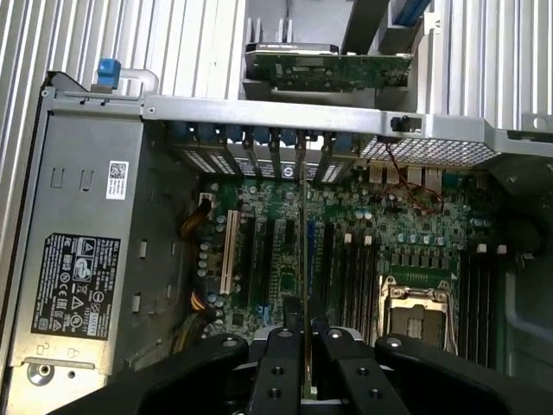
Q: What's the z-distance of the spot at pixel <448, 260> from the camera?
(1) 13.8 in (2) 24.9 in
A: 1
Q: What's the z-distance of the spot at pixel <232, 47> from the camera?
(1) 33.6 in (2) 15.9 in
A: 2
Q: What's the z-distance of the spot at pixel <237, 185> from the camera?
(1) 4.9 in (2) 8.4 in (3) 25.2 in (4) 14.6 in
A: 4
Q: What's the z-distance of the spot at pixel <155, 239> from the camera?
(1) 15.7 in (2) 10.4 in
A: 2
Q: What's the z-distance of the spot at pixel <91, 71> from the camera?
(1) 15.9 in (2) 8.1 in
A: 1
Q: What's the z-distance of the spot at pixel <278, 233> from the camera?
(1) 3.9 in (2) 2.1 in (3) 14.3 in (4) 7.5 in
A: 3
